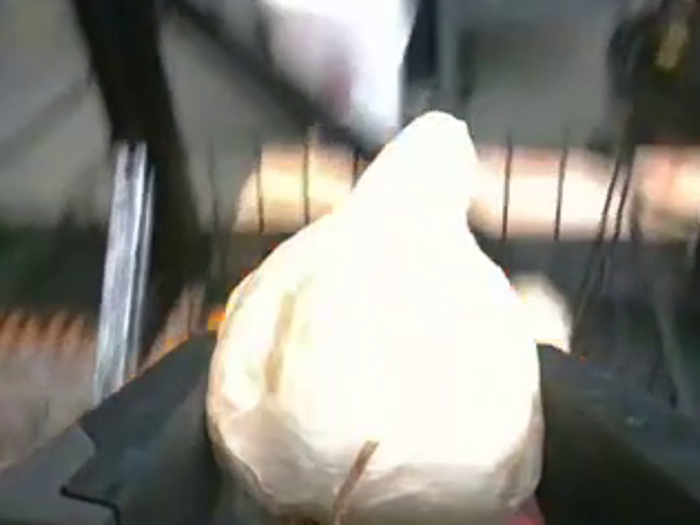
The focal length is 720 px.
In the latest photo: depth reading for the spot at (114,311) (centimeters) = 43.3
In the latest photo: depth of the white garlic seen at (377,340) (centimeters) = 8.8
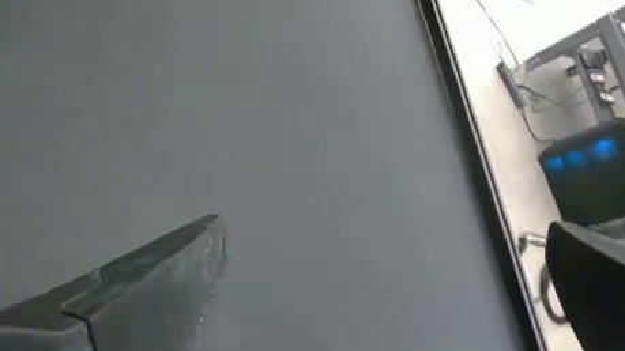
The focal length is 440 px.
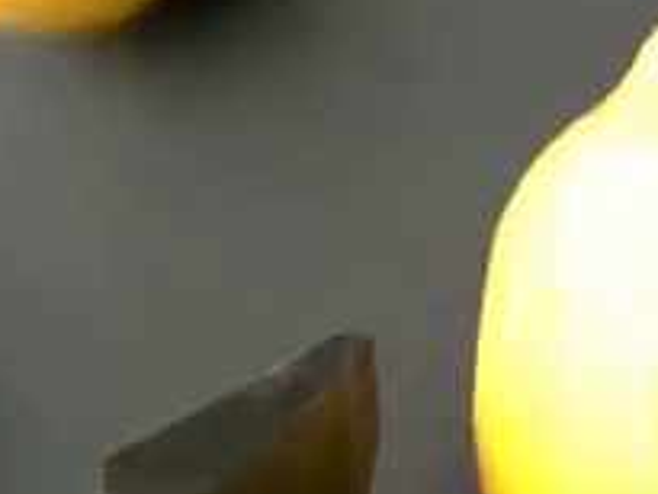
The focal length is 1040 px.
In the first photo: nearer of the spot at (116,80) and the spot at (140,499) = spot at (140,499)
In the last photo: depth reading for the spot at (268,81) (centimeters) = 15.9
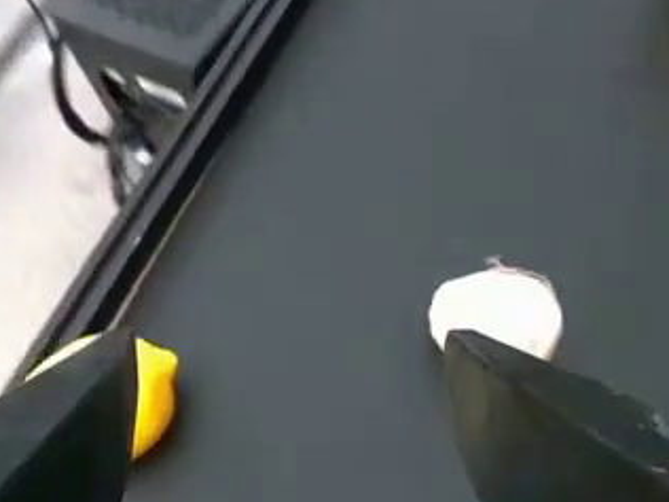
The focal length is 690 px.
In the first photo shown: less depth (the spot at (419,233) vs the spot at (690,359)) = spot at (419,233)
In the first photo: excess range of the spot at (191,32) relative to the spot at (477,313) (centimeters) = 28.6
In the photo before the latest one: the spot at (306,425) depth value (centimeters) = 9.1
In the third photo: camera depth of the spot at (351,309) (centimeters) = 14.7
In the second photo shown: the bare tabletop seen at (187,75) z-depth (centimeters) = 37.7
